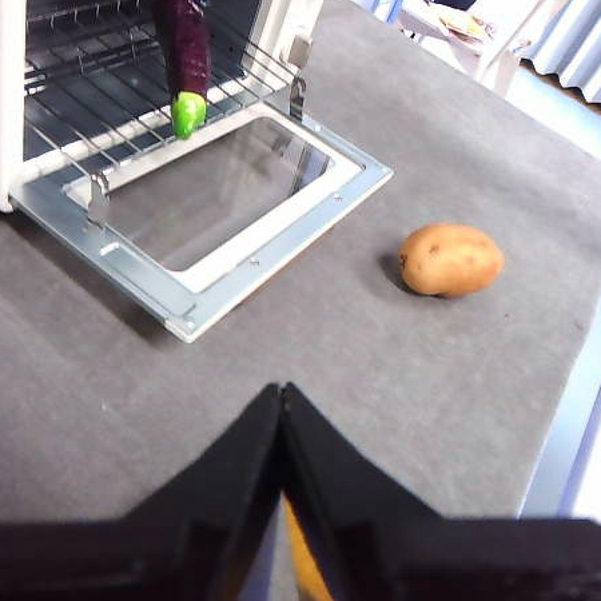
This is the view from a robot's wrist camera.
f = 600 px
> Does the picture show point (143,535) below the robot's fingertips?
Yes.
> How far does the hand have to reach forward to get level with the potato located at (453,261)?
Around 369mm to go.
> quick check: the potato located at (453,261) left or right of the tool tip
Right.
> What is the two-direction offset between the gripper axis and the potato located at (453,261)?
Go 142mm to the right and 88mm down.
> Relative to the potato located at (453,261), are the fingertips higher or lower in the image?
In the image, the fingertips appear lower than the potato located at (453,261).
